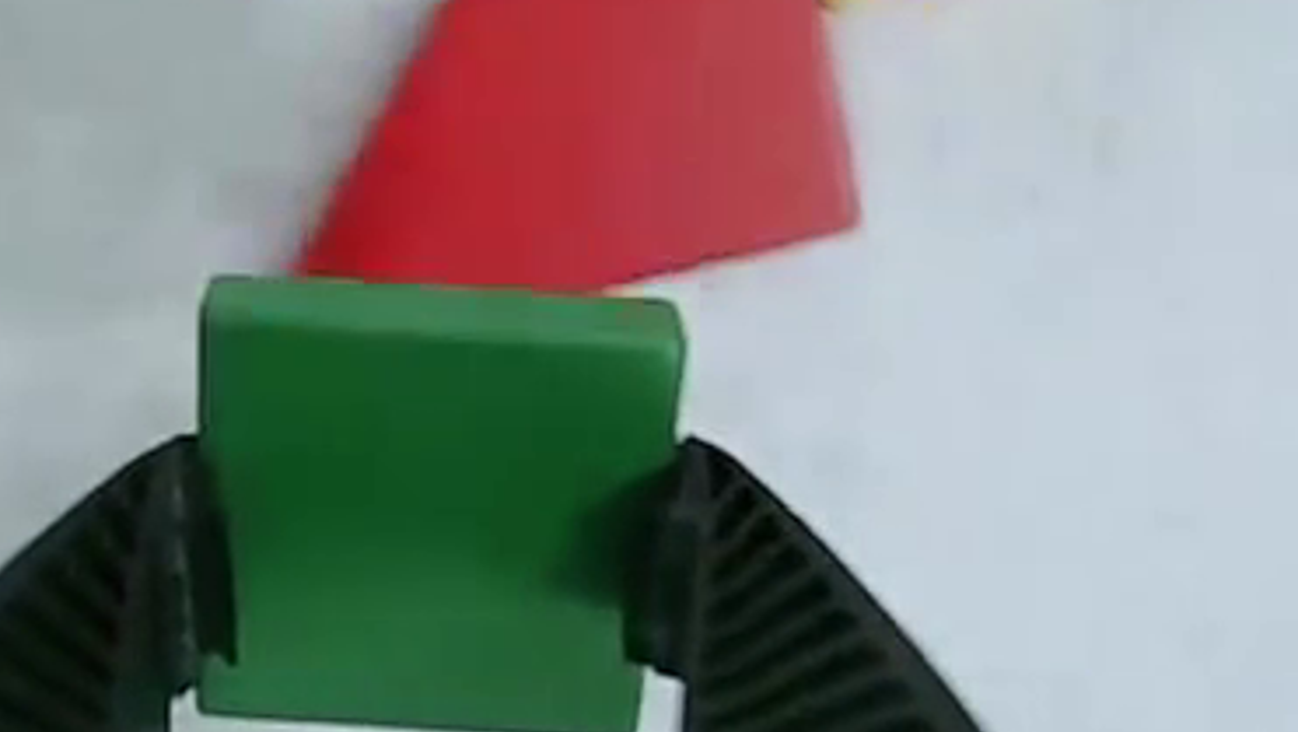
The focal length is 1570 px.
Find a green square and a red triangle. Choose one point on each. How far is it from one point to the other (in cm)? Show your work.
Green square: pixel (439, 460), depth ~ 12.6 cm
Red triangle: pixel (610, 110), depth ~ 16.1 cm
Gap across the image ~ 3.6 cm
Depth gap = 16.1 - 12.6 = 3.5 cm
Total distance = sqrt(gap across the image**2 + depth gap**2) = sqrt(3.6**2 + 3.5**2) = 5.0 cm
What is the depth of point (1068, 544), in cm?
18.6
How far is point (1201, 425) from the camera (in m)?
0.18
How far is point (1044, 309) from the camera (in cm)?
17.6
